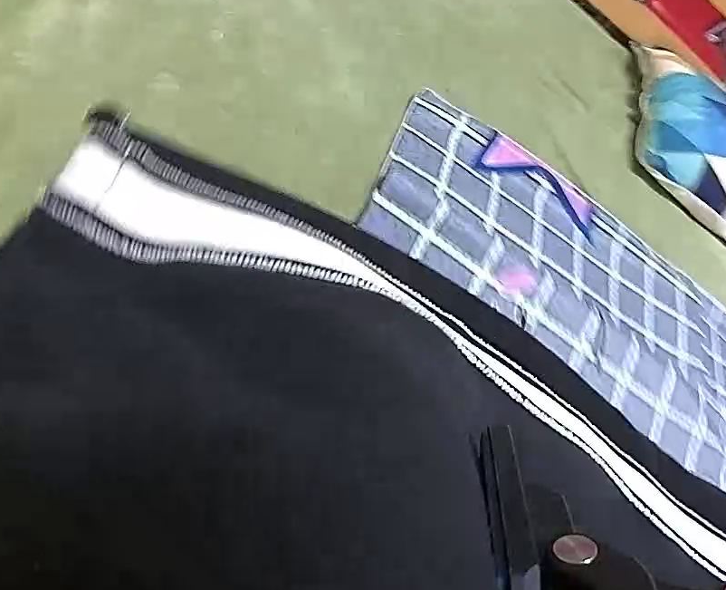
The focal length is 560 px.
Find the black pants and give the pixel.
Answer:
(149, 442)

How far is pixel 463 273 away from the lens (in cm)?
32.3

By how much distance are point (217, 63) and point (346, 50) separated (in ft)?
0.40

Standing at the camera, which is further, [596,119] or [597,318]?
[596,119]

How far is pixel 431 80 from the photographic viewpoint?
45.1cm

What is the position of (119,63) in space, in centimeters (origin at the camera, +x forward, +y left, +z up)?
(29.0, 15.0, 13.4)

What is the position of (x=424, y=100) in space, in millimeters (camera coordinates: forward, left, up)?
(417, -44, 152)

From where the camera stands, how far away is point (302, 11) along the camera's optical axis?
41.3 centimetres

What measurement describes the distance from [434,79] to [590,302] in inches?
9.09

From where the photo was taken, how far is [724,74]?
1466 millimetres

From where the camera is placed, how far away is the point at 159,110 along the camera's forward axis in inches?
11.44

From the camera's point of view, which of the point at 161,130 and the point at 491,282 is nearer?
the point at 161,130

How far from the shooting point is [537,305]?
0.34 meters

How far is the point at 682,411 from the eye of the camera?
362mm

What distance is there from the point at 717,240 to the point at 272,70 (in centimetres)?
60.4

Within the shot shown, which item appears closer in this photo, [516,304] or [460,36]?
[516,304]

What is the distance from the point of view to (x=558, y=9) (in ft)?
2.37

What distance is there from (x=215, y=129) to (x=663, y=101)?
60.7 centimetres
